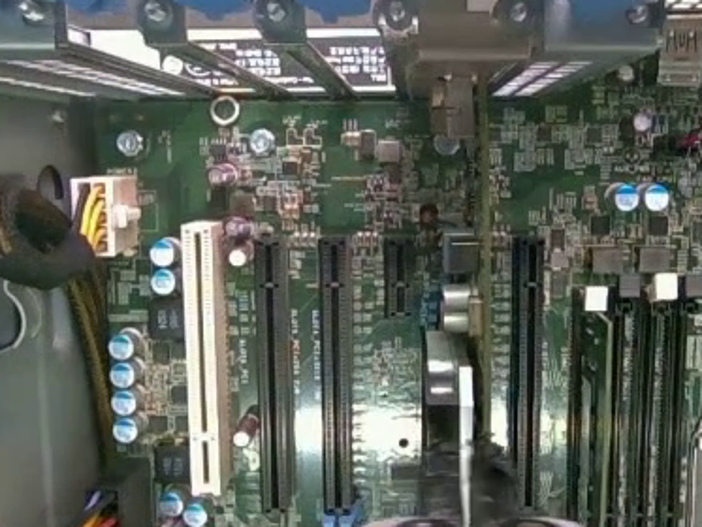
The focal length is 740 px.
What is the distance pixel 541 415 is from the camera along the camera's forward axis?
0.240 metres

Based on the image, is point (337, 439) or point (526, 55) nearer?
point (526, 55)

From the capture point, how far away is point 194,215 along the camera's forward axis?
9.53 inches

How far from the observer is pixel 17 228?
7.78 inches

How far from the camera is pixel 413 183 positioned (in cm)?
23.5

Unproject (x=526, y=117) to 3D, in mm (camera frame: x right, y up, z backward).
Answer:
(55, 46, -229)

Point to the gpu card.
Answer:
[460, 386]

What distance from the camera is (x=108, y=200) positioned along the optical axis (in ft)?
0.725

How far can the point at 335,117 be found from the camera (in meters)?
0.235

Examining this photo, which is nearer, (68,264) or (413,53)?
(413,53)

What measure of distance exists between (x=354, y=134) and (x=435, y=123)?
3.0cm

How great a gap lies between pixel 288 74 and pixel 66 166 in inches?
3.67

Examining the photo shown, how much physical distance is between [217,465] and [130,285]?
0.064 metres

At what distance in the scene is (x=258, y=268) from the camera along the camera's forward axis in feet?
0.775

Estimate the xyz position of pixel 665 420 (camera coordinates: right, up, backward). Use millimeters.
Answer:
(103, -52, -235)

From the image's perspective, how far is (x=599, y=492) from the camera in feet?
0.791

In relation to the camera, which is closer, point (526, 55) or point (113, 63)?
point (526, 55)

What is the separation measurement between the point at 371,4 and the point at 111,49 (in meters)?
0.053

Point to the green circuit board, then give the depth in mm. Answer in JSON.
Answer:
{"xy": [676, 217], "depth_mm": 228}
